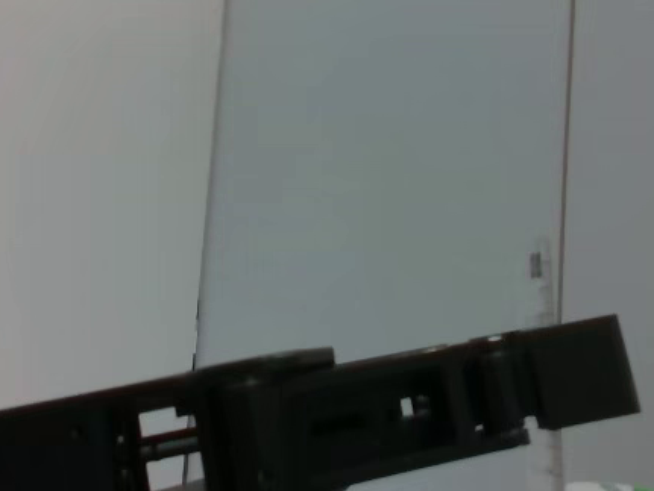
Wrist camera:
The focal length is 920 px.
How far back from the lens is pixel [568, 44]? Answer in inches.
22.1
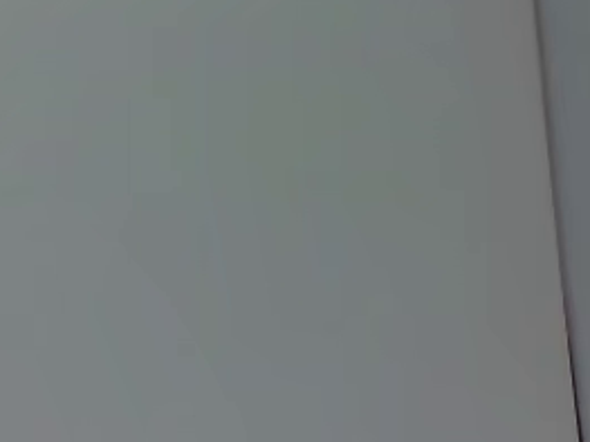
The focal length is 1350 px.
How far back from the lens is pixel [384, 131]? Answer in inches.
32.5
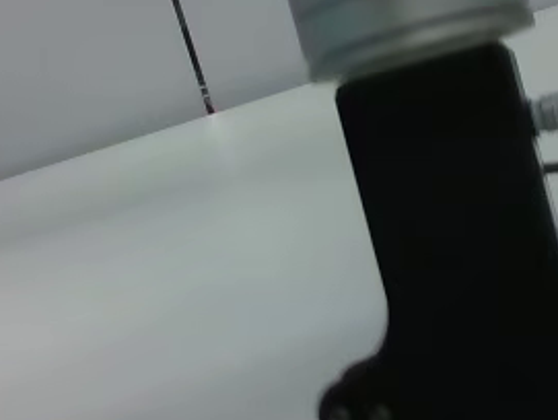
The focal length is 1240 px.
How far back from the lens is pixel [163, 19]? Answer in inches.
31.7
